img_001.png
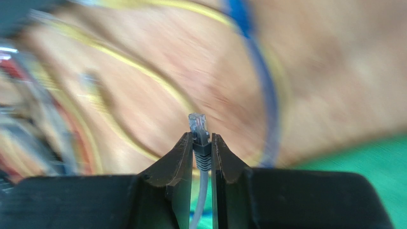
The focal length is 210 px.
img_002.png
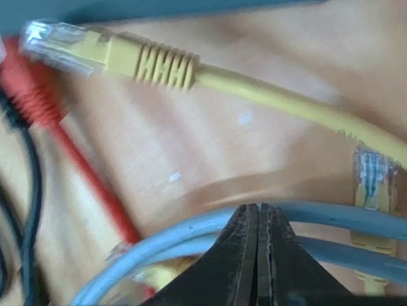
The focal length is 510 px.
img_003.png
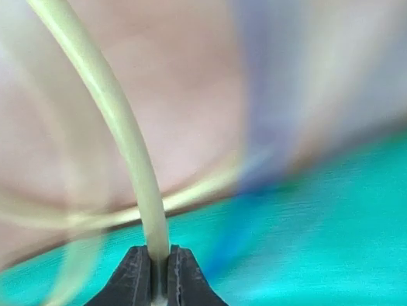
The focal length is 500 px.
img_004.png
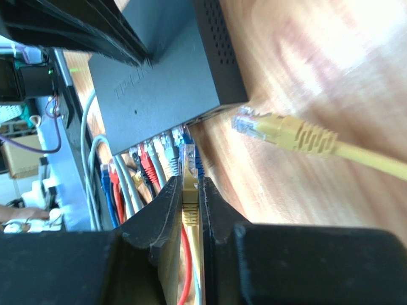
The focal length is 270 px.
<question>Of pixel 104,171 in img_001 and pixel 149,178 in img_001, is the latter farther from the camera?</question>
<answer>No.</answer>
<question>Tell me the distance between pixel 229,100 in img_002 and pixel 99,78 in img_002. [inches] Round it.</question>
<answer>2 in.</answer>
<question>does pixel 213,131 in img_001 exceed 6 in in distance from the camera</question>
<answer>Yes.</answer>
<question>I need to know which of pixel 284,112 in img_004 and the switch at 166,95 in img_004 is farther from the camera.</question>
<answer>The switch at 166,95 in img_004.</answer>
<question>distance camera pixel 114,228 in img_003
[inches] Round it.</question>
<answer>9 in.</answer>
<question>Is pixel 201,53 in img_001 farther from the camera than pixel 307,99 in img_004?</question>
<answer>Yes.</answer>
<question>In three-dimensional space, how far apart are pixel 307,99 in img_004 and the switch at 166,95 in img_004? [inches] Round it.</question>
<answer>4 in.</answer>
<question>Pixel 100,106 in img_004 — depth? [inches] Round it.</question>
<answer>10 in.</answer>
